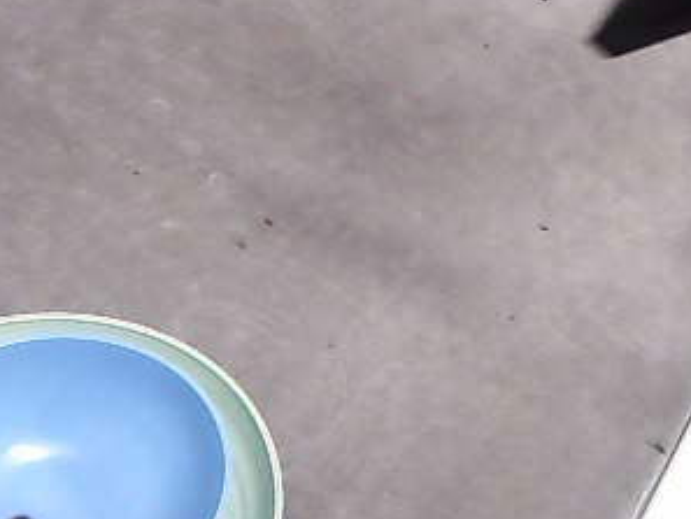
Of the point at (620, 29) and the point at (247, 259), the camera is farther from the point at (247, 259).
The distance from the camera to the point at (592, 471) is 20.3 inches.
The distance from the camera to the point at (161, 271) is 22.5 inches.
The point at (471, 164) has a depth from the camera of 26.3 inches.
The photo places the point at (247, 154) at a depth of 25.4 inches.
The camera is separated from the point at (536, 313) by 23.0 inches.
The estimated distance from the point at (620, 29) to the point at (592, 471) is 9.4 inches.
